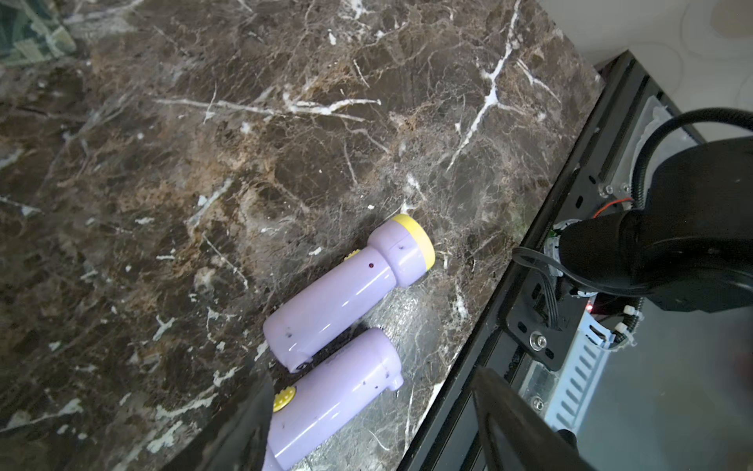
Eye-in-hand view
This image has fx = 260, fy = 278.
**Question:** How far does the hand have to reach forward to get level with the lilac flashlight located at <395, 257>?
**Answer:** 3.5 inches

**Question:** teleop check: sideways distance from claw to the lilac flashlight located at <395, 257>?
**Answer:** Right 0.6 inches

